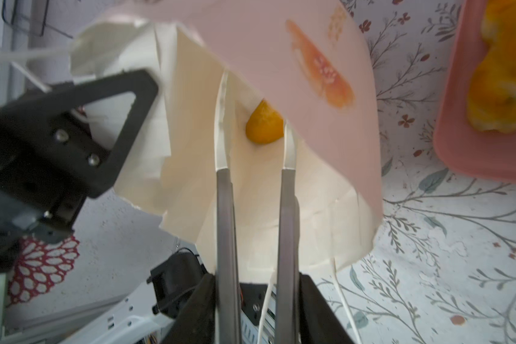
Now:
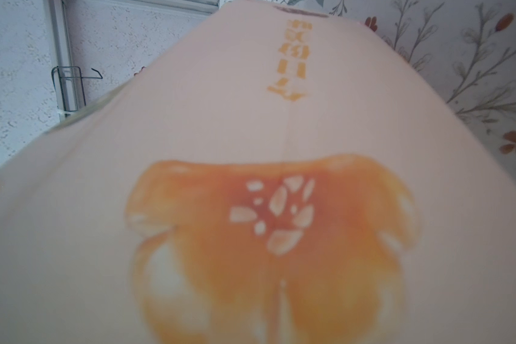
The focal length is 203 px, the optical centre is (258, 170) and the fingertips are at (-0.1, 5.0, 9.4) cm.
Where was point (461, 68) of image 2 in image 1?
[399, 74]
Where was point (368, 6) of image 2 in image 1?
[369, 12]
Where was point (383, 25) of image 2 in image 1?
[372, 30]
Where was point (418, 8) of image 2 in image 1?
[394, 29]
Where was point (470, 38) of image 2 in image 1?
[409, 59]
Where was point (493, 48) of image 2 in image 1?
[416, 69]
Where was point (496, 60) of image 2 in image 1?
[414, 76]
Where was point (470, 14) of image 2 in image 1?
[414, 46]
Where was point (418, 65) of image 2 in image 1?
[381, 63]
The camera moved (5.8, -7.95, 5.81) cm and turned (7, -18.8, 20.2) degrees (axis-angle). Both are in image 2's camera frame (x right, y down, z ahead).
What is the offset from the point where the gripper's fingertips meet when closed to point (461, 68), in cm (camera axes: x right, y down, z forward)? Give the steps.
Same point in image 1: (399, 74)
Lens distortion: small
Without the rotation = (399, 74) rotated by (-7, 18.8, -20.2) degrees = (457, 14)
Disparity in y = 14 - 68 = -54 px
Pixels from centre = 14 - 170 = -156 px
Depth = (focal length * move down - pixels from centre * move ahead) / disparity = (203 * (-7.95) - (-156) * 5.81) / (-54) = (-1613.85 - (-906.36)) / (-54) = -707.49 / (-54) = 13.1 cm
Right of the camera ≈ 13.2 cm
Down from the camera ≈ -6.1 cm
From the fingertips = (right, down, depth) - fingertips = (13.2, -6.1, 13.1) - (-0.1, 5.0, 9.4) = (13.3, -11.1, 3.7) cm
Would the fingertips close on that exact spot? no
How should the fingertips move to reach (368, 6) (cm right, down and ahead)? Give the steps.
Same point in image 1: (369, 12)
Lens distortion: small
Without the rotation = (369, 12) rotated by (-7, 18.8, -20.2) degrees = (385, -21)
Disparity in y = -21 - 6 = -27 px
Pixels from centre = -21 - 170 = -191 px
Depth = (focal length * move down - pixels from centre * move ahead) / disparity = (203 * (-7.95) - (-191) * 5.81) / (-27) = (-1613.85 - (-1109.71)) / (-27) = -504.14 / (-27) = 18.7 cm
Right of the camera ≈ 10.2 cm
Down from the camera ≈ -14.2 cm
From the fingertips = (right, down, depth) - fingertips = (10.2, -14.2, 18.7) - (-0.1, 5.0, 9.4) = (10.3, -19.2, 9.3) cm
Would the fingertips close on that exact spot? no
